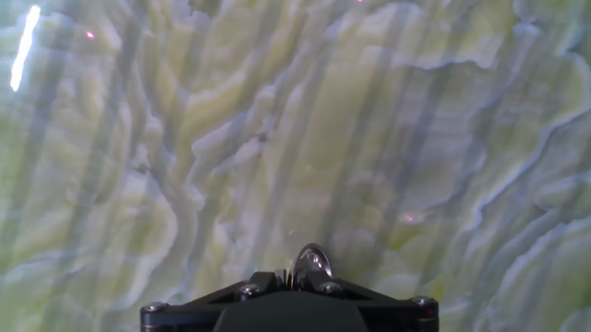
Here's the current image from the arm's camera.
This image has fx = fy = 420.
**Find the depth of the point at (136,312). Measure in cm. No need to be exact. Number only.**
29

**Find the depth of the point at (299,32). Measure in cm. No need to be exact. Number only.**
27

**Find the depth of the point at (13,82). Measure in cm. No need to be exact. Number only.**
26

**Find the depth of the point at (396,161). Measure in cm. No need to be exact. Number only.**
29

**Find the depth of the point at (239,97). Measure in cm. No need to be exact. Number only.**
27

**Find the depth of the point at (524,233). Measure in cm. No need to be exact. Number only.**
30

